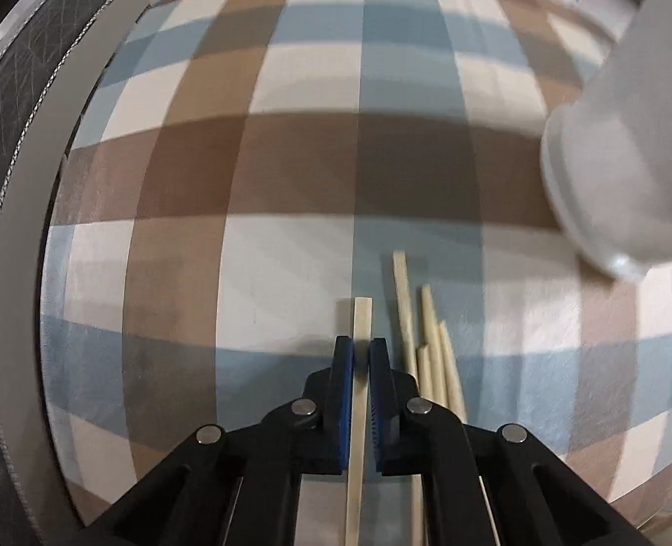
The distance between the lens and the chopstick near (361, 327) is 13.1 cm.
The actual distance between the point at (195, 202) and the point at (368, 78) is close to 12.3 cm.
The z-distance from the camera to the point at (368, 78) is 15.7 cm.
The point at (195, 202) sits 15.0 cm from the camera.
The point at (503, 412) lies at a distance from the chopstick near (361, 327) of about 8.6 cm.
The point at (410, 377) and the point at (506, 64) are 21.9 cm apart.
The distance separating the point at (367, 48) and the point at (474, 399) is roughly 21.8 cm.
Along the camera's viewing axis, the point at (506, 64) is 15.6 cm out.
